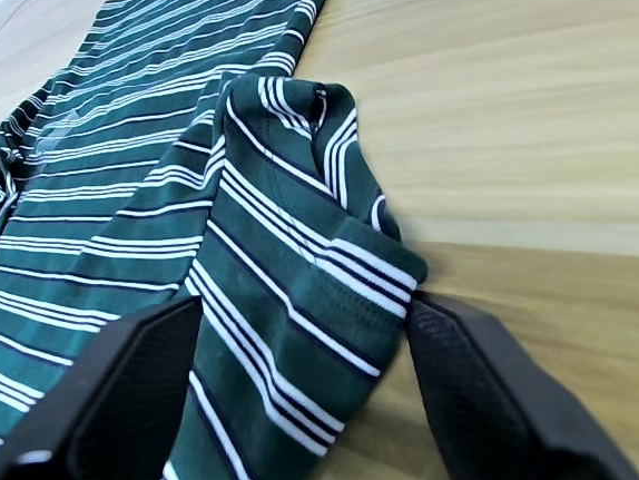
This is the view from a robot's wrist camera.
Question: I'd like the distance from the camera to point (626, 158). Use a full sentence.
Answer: The distance between the lens and point (626, 158) is 3.7 in.

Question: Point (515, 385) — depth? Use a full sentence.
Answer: The camera is separated from point (515, 385) by 2.1 in.

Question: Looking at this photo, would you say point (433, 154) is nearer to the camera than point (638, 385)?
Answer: no

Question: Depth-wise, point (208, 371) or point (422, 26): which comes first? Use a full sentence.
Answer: Looking at point (208, 371) and point (422, 26), what sits nearer the lens is point (208, 371).

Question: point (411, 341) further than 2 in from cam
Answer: yes

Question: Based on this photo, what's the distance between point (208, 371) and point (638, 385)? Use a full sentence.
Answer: Going straight from point (208, 371) to point (638, 385) covers 4.4 in.

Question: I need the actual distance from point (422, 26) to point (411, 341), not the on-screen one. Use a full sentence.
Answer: The straight-line distance between point (422, 26) and point (411, 341) is 5.3 in.

